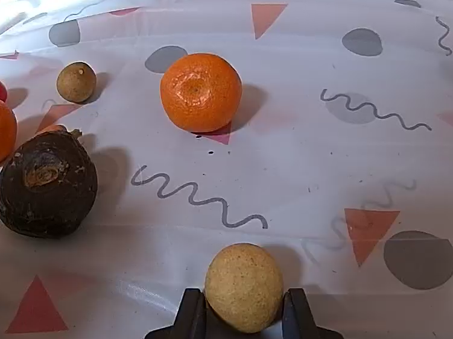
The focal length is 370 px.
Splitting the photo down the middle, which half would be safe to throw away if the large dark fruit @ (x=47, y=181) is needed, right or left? right
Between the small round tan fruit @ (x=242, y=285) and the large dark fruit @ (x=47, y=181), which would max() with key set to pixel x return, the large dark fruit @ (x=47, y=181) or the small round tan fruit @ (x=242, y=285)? the small round tan fruit
